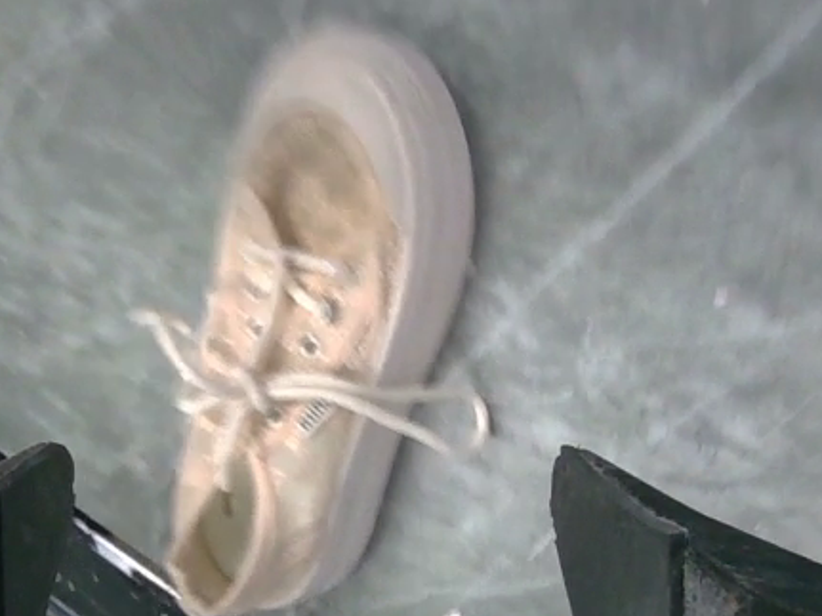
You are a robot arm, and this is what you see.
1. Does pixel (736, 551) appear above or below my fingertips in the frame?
In the frame, pixel (736, 551) is below the fingertips.
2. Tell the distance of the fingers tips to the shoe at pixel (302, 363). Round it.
Close to 0.18 m.
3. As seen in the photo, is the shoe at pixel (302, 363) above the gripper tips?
Yes.
